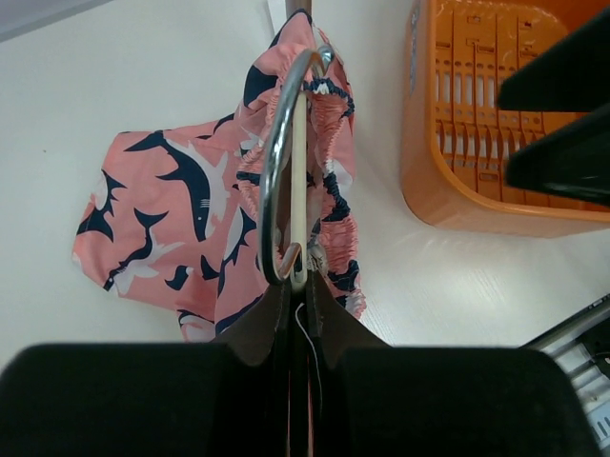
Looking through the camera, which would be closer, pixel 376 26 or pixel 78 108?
pixel 78 108

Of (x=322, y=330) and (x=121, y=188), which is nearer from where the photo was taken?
(x=322, y=330)

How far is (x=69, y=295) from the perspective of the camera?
1.493ft

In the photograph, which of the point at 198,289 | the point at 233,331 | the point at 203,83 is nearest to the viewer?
the point at 233,331

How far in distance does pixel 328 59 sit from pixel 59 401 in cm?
16.7

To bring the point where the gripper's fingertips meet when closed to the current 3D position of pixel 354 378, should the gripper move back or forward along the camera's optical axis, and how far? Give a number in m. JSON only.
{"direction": "back", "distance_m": 0.116}

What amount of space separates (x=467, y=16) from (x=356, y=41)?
0.16 meters

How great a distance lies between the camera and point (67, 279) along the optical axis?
18.08 inches

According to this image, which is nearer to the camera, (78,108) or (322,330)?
(322,330)

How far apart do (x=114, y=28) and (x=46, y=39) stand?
97 millimetres

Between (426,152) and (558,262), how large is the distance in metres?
0.28

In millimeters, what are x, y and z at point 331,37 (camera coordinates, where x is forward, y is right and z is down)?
(542, 36, -286)

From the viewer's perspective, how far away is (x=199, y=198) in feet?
1.57

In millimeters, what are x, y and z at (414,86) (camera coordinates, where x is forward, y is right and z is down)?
(433, 126, -171)

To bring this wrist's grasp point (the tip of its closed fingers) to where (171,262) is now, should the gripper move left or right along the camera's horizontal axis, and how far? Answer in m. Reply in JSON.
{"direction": "left", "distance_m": 0.166}

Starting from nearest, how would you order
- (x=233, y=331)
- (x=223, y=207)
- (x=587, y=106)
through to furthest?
1. (x=233, y=331)
2. (x=587, y=106)
3. (x=223, y=207)

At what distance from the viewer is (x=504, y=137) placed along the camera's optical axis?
500 mm

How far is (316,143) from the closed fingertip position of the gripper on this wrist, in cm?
6.6

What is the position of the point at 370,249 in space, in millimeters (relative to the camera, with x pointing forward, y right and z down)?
(479, 82, 23)

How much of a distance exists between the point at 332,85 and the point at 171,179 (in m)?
0.37

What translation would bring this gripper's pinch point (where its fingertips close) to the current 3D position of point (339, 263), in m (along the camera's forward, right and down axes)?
(0.025, 0.017, -0.005)

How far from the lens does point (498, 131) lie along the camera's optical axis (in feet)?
1.65

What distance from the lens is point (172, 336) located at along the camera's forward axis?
0.45 metres

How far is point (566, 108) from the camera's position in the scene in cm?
18.2

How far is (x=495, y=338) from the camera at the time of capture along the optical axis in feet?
1.51

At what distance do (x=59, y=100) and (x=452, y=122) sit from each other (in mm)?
542

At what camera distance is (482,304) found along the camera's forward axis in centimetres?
47.0
